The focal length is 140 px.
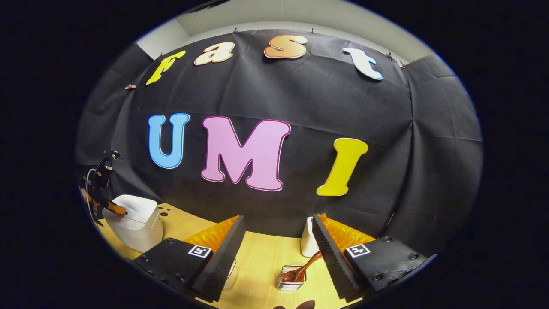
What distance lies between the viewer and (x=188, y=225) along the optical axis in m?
0.55

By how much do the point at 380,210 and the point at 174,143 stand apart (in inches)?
41.66

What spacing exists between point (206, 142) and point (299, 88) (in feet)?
1.47

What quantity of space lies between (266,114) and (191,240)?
0.49m

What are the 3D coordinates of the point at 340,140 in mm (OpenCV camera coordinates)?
(253, -79, 485)

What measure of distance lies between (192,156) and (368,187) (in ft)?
2.67

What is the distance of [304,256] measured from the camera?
0.45m

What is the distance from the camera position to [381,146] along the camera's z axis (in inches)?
19.05

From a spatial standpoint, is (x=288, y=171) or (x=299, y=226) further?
(x=299, y=226)

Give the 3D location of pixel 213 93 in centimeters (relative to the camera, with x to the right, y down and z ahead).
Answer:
(-26.0, -31.4, 48.0)

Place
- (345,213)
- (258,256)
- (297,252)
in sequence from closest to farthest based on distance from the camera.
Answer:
(258,256) < (297,252) < (345,213)

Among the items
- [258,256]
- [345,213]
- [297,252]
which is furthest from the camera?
[345,213]

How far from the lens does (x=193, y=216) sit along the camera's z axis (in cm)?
66.7

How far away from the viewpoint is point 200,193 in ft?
1.90

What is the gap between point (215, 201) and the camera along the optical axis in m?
0.59

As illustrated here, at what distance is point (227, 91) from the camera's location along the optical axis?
479 millimetres

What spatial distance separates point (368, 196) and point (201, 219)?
35.98 inches

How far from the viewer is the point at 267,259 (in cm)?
41.6

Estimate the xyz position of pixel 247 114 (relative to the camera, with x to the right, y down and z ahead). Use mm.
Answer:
(-106, -188, 489)

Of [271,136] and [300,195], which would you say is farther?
[300,195]

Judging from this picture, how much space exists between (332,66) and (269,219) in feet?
2.82

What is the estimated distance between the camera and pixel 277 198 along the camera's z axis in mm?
557

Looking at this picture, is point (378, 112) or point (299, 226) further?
point (299, 226)
